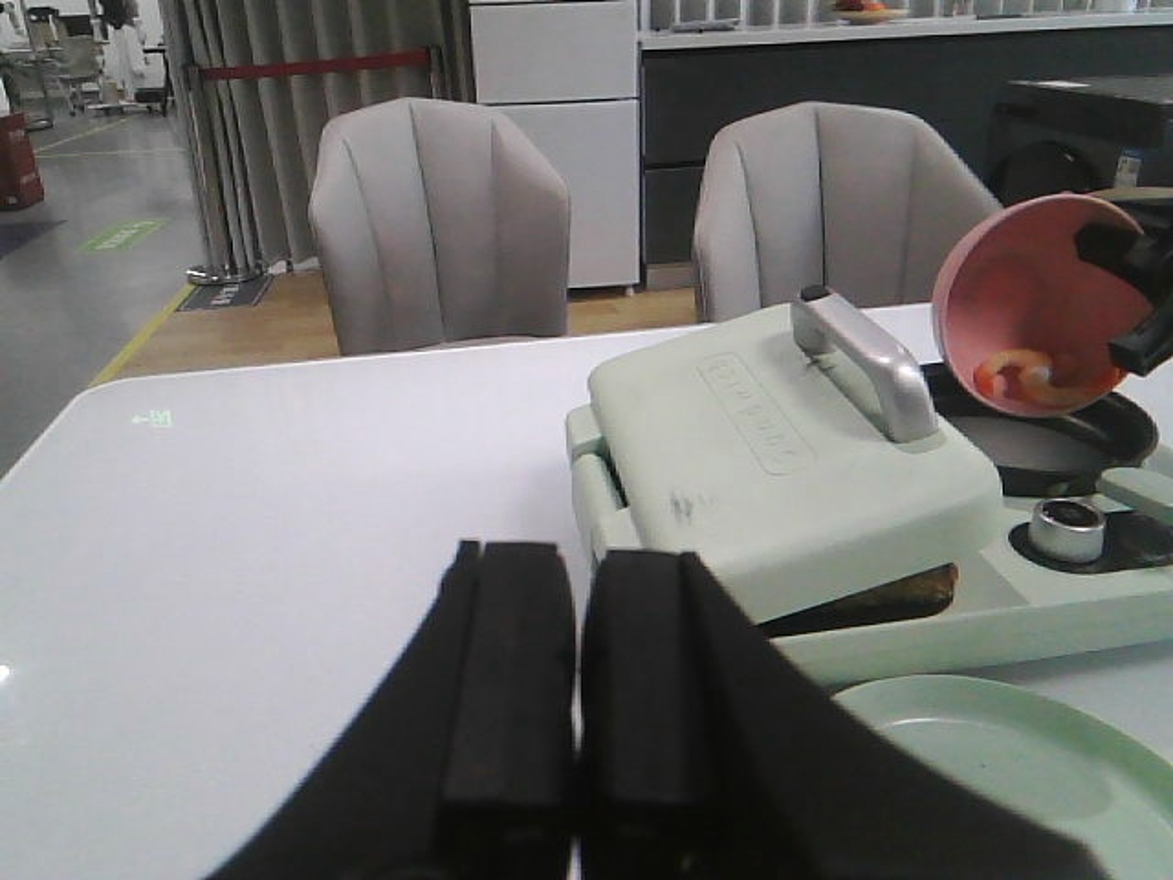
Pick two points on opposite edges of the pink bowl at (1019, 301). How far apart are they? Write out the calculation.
True size ≈ 12.7 cm
Opposite edges: (1024, 201), (1058, 413)
Size in the image = √((1058 − 1024)² + (413 − 201)²) = 215 px
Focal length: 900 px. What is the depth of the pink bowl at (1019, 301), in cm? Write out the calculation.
Distance = focal length × true size / size in the image = 900 × 12.7 / 215 = 53.2 cm
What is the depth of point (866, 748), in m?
0.07
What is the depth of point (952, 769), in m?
0.41
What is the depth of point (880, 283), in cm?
144.6
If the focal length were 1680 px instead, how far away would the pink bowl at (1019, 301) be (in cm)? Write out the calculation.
Distance = focal length × true size / size in the image = 1680 × 12.7 / 215 = 99.2 cm
